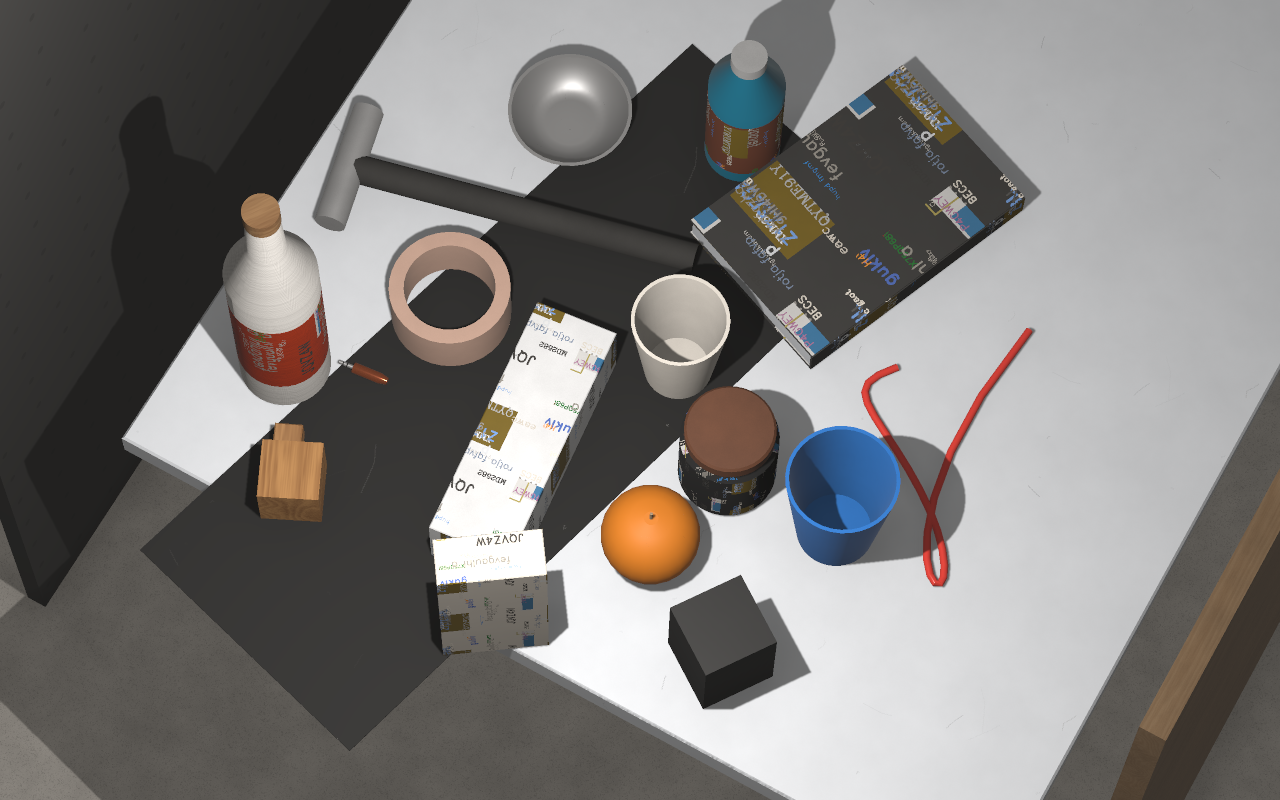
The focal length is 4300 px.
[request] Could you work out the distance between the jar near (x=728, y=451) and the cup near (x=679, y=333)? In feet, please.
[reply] That's roughly 0.5 feet.
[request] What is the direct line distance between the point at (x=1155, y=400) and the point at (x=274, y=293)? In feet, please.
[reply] Estimated: 2.5 feet.
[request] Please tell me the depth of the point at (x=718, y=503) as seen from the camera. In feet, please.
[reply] Approximately 11.5 feet.
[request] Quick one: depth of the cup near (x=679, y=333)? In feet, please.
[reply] 11.7 feet.
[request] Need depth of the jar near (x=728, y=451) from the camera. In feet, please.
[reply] The jar near (x=728, y=451) sits about 11.3 feet away.
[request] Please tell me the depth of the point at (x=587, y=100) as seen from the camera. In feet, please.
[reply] Its depth is about 12.0 feet.
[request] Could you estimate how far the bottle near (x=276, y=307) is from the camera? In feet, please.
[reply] Roughly 11.1 feet from the viewpoint.
